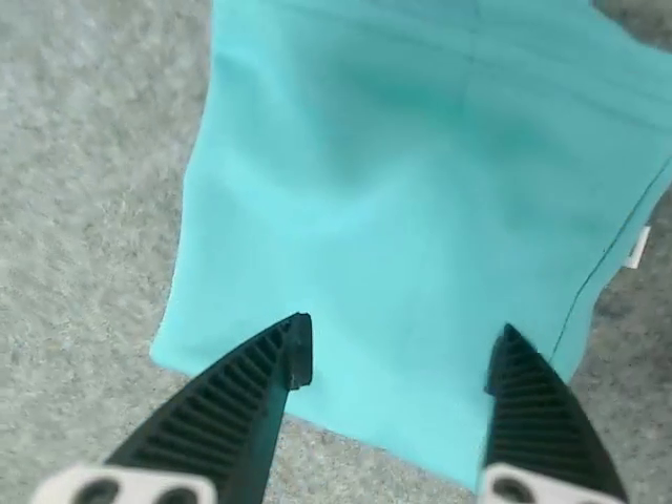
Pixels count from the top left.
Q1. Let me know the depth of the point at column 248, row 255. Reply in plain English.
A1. Depth: 0.188 m.

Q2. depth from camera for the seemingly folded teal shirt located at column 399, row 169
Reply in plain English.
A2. 0.162 m or so.

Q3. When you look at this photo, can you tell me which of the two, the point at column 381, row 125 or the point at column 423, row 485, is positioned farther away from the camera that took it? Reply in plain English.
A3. That would be the point at column 423, row 485.

